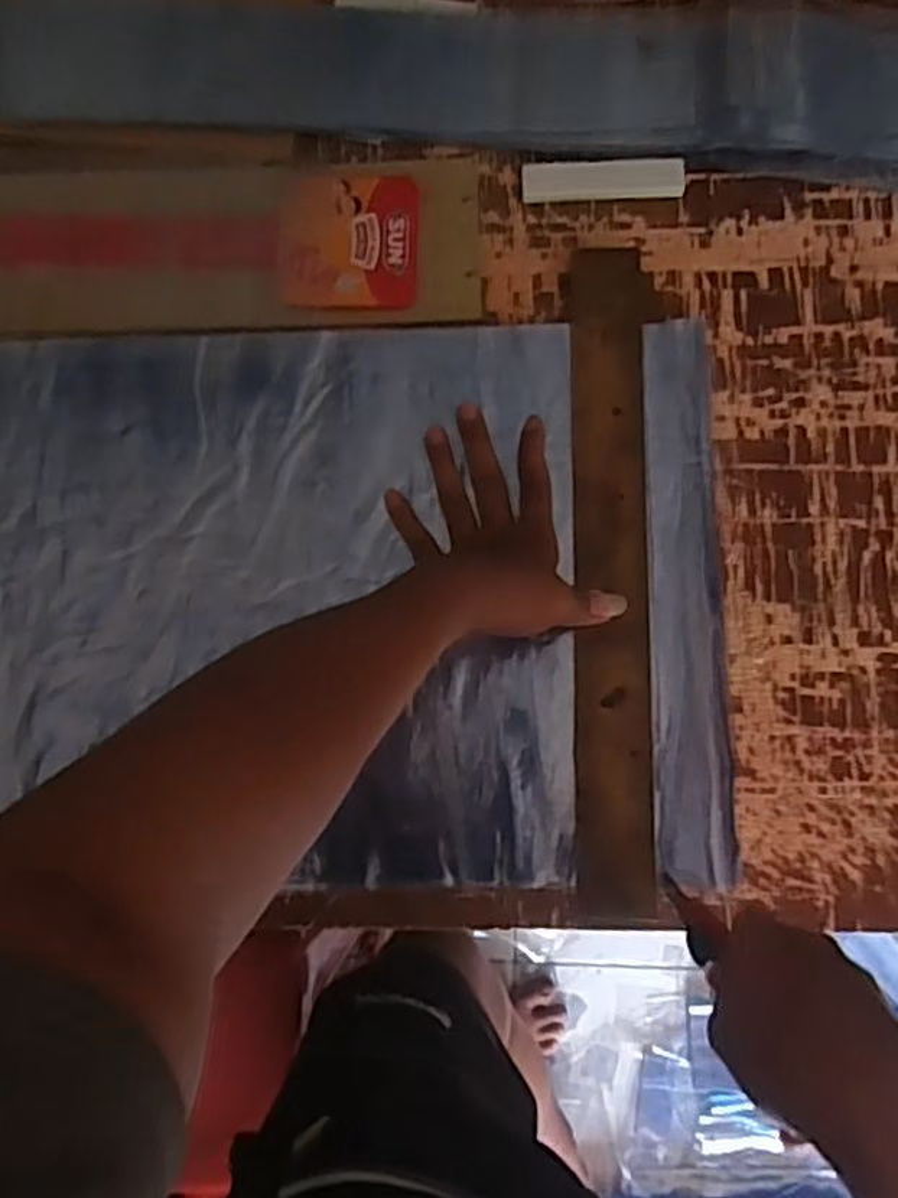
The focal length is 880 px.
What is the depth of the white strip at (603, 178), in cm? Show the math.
Edge pixels: (521, 184), (685, 178)
Real size ≈ 11.7 cm
Size in the image = √((685 − 521)² + (184 − 178)²) = 164 px
Distance = focal length × real size ÷ size in the image = 880 × 11.7 ÷ 164 = 62.8 cm
